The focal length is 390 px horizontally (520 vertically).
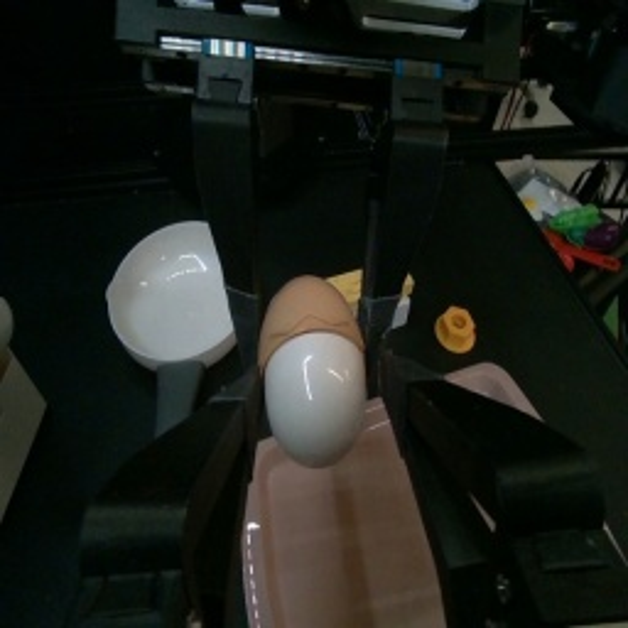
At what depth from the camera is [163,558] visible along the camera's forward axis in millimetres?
69

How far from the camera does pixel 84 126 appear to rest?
558mm

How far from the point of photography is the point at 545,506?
7.1 centimetres

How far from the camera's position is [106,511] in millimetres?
71

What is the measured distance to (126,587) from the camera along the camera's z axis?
6.9 cm

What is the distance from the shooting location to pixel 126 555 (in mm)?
69

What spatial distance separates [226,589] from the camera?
0.098 metres

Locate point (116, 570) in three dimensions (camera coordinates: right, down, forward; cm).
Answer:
(-3.6, 3.5, 6.9)

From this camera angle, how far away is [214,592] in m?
0.098

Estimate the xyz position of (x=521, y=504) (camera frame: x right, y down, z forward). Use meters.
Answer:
(0.039, 0.026, 0.071)

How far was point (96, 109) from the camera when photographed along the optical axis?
0.561m
